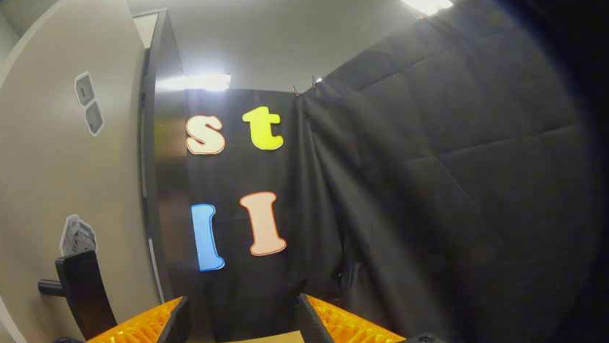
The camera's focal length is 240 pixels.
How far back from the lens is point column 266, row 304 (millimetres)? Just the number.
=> 850
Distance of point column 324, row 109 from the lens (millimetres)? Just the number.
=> 1157
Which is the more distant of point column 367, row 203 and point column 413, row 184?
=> point column 367, row 203
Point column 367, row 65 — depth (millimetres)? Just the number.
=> 889
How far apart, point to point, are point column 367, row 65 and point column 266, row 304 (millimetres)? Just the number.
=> 1245
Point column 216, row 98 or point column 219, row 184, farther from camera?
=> point column 216, row 98
